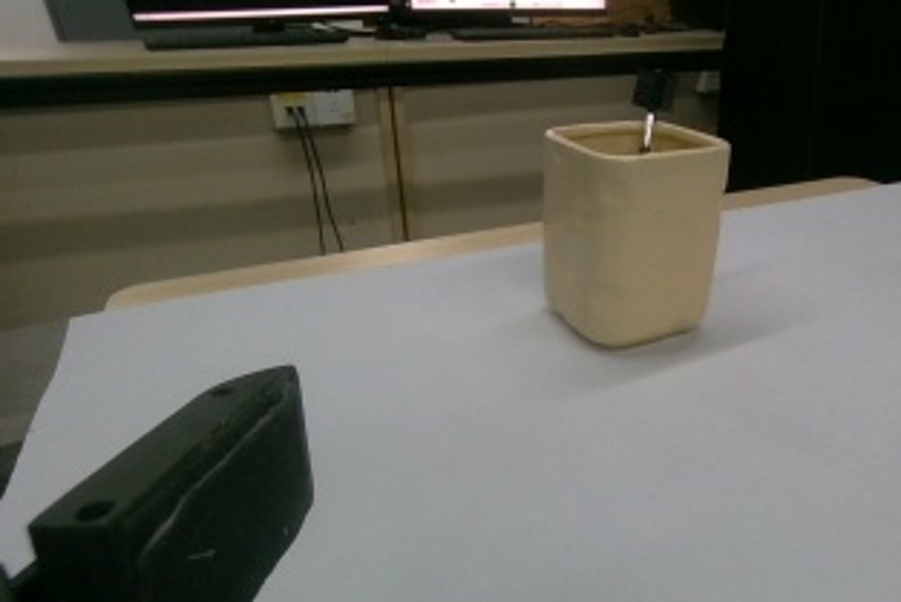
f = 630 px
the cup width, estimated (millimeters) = 94
